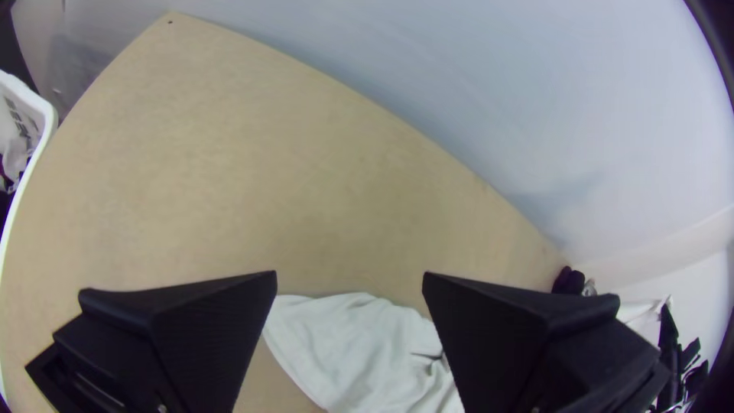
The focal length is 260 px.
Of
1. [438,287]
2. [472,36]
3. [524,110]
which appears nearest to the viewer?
[438,287]

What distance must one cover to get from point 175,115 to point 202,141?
0.155 feet

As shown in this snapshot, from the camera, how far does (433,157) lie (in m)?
0.386

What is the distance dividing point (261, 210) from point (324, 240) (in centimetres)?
7.0

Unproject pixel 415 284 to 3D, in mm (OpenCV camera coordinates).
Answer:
(81, 89, 303)

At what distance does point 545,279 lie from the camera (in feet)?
1.633

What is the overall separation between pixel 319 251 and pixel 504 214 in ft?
1.271

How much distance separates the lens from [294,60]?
31.3cm

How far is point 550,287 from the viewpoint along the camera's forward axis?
508 mm

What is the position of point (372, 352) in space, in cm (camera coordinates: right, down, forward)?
(2.6, 15.1, 25.4)

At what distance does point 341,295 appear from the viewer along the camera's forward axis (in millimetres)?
256

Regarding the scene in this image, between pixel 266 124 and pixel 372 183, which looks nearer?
pixel 266 124

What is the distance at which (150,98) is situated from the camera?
208 mm

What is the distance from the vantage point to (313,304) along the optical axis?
0.240 meters

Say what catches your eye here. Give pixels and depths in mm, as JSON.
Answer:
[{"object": "shirt", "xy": [360, 343], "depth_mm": 250}]

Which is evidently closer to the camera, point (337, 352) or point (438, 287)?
point (438, 287)

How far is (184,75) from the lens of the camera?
0.234 meters

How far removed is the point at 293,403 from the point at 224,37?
44.1 centimetres
